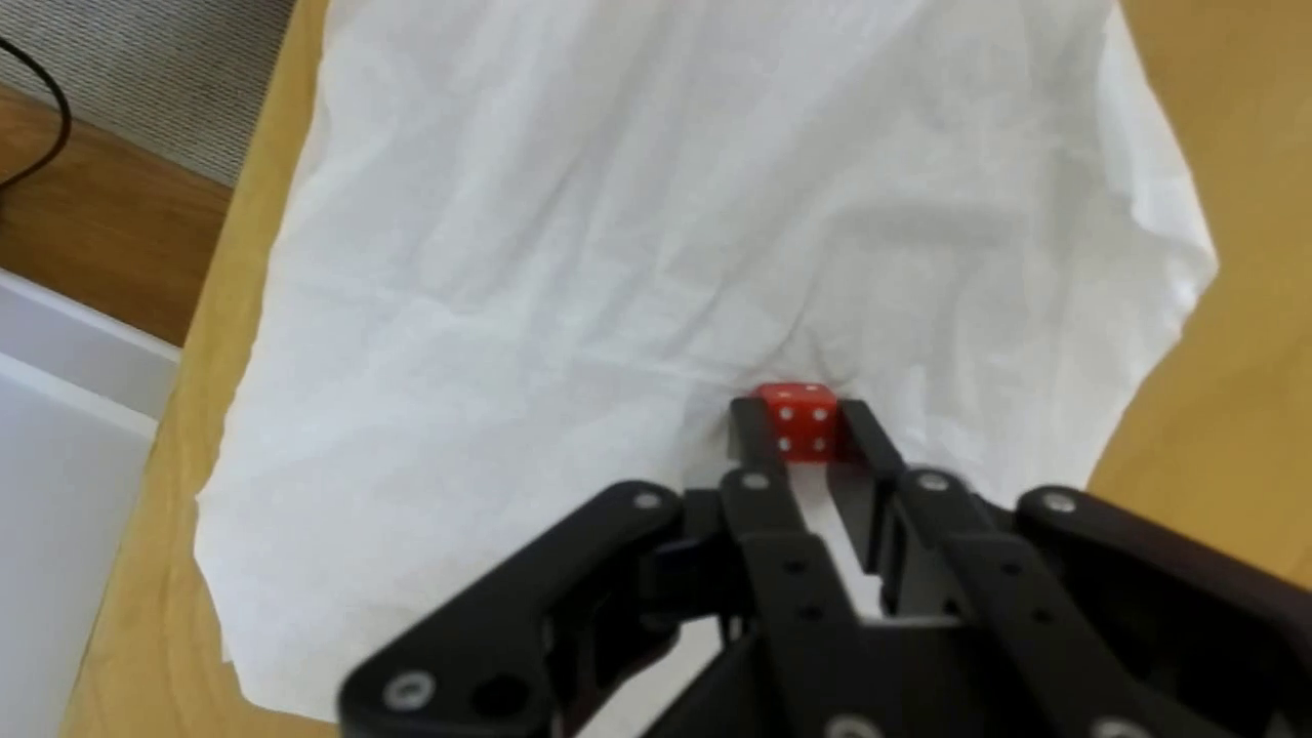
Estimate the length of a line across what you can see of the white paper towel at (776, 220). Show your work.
True size ≈ 20.7 cm
Opposite edges: (239, 388), (1156, 103)
Size in the image = √((1156 - 239)² + (388 - 103)²) = 960 px
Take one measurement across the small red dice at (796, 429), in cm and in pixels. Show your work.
True size ≈ 1.7 cm
Opposite edges: (796, 383), (796, 461)
Size in the image = 461 - 383 = 78 px
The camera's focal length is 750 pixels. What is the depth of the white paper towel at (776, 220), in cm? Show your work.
Depth = focal length × true size / size in the image = 750 × 20.7 / 960 = 16.2 cm
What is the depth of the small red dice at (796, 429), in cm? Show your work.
Depth = focal length × true size / size in the image = 750 × 1.7 / 78 = 16.3 cm
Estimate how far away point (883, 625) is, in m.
0.095
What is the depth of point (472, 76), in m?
0.156
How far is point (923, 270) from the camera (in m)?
0.165
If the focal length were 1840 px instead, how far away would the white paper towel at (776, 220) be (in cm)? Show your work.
Depth = focal length × true size / size in the image = 1840 × 20.7 / 960 = 39.7 cm
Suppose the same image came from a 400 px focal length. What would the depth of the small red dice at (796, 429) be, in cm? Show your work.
Depth = focal length × true size / size in the image = 400 × 1.7 / 78 = 8.7 cm
